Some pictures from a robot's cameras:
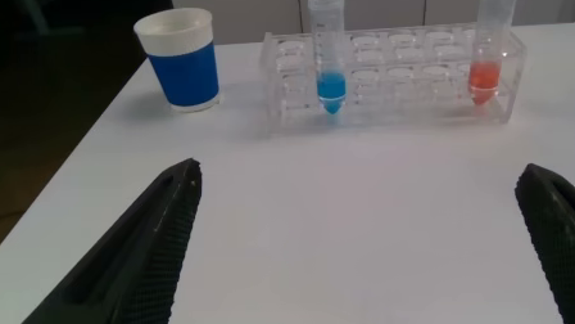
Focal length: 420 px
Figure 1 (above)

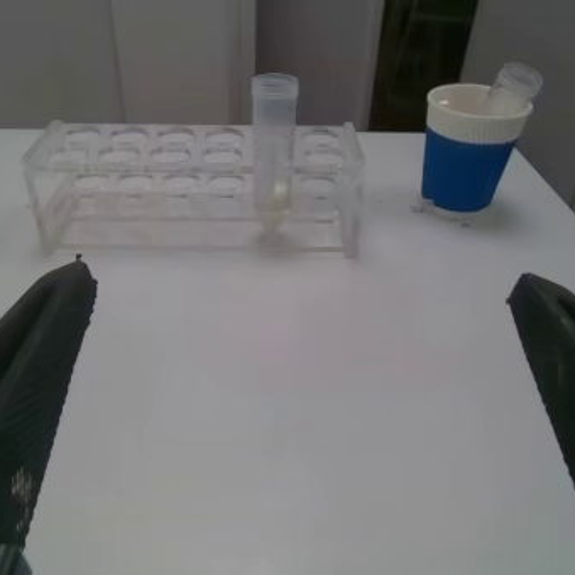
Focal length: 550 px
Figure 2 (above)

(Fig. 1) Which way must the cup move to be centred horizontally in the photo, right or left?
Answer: right
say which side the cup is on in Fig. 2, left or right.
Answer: right
